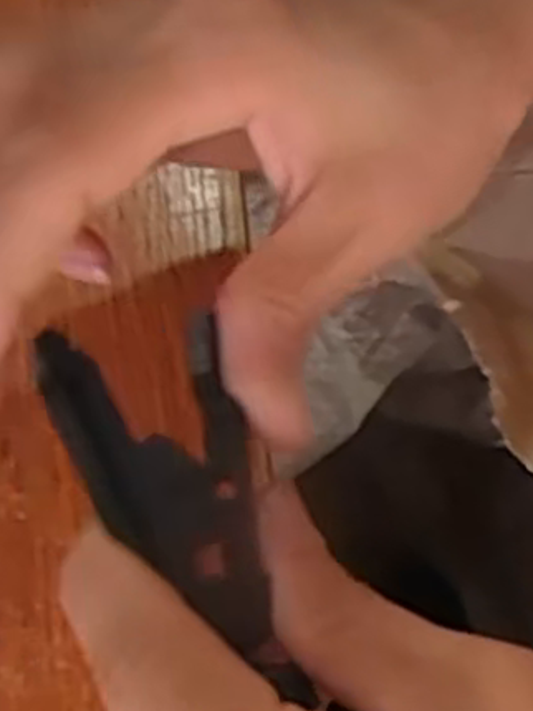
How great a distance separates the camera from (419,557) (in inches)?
20.71

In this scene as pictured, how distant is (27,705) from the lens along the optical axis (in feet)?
0.796

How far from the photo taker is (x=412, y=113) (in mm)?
196

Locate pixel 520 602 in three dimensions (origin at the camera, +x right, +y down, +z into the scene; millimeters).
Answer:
(103, 100, 449)

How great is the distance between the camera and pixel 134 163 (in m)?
0.178

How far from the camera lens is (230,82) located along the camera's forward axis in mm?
181

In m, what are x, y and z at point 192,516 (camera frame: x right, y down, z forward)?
(-0.012, 0.027, 0.186)

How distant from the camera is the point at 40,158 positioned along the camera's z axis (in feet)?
0.557

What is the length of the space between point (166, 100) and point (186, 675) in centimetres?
8.8

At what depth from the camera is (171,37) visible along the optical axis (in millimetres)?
181

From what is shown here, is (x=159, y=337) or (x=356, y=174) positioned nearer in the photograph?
(x=356, y=174)

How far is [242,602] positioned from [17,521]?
92 mm

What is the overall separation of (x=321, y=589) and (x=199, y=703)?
0.034 m

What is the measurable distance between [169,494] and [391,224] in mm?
62

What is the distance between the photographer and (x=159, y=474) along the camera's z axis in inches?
7.41

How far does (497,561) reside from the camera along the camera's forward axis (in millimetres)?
472

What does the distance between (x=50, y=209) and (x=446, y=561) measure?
37.8cm

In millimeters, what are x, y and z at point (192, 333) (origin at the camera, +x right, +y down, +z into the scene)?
(-18, -5, 271)
